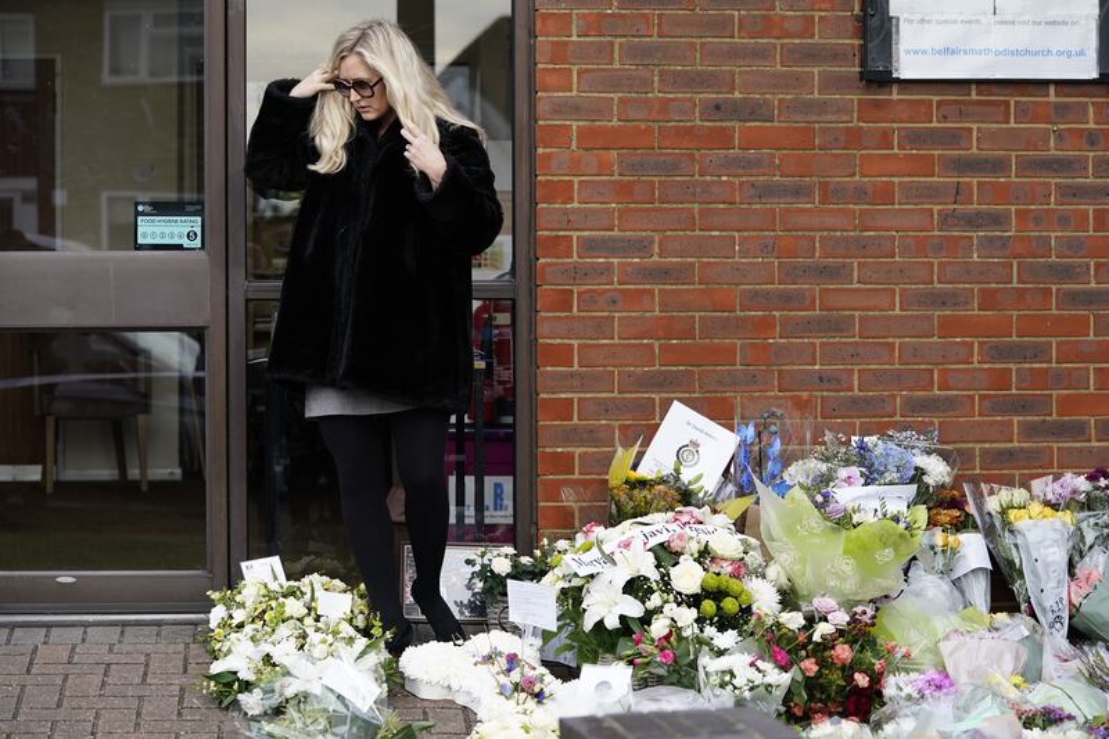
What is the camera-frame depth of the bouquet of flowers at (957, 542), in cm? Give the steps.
Edges: (939, 490), (985, 612)
Actual size parallel to the image plane ≈ 40.1 cm
Apparent size = √((985 − 939)² + (612 − 490)²) = 130 px
Focal length ≈ 3050 px
Distance from the camera = focal length × actual size ÷ apparent size = 3050 × 40.1 ÷ 130 = 940.8 cm
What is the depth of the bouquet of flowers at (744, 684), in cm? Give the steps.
Edges: (698, 662), (790, 684)
Actual size parallel to the image plane ≈ 24.0 cm
Apparent size = √((790 − 698)² + (684 − 662)²) = 95 px
Distance from the camera = focal length × actual size ÷ apparent size = 3050 × 24.0 ÷ 95 = 770.5 cm
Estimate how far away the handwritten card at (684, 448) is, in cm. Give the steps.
Edges: (680, 401), (640, 474)
Actual size parallel to the image plane ≈ 26.9 cm
Apparent size = √((680 − 640)² + (474 − 401)²) = 83 px
Distance from the camera = focal length × actual size ÷ apparent size = 3050 × 26.9 ÷ 83 = 988.5 cm
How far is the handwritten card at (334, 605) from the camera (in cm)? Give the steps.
Edges: (316, 606), (352, 605)
Actual size parallel to the image plane ≈ 10.3 cm
Apparent size = √((352 − 316)² + (606 − 605)²) = 36 px
Distance from the camera = focal length × actual size ÷ apparent size = 3050 × 10.3 ÷ 36 = 872.6 cm
